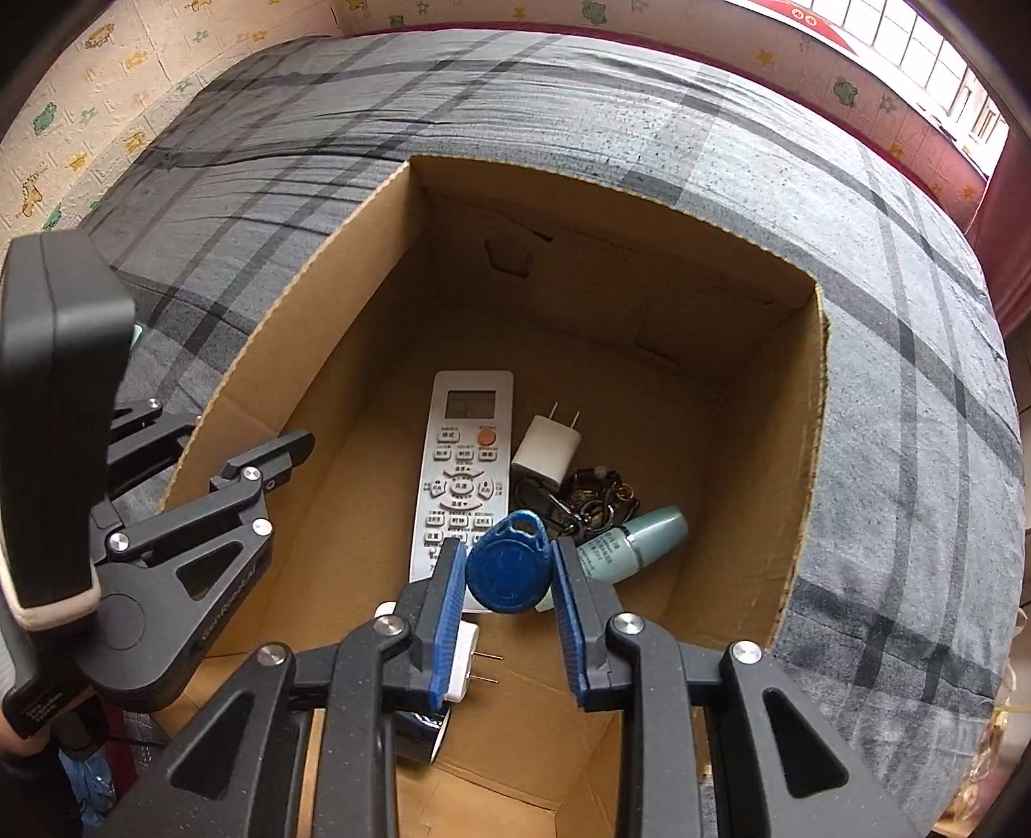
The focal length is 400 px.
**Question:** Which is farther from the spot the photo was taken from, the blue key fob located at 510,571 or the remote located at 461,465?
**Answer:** The remote

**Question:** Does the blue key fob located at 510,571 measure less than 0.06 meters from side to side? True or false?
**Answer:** True

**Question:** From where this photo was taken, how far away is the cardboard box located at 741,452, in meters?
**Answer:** 0.173 meters

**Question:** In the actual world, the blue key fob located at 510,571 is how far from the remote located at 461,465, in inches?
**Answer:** 3.8 inches

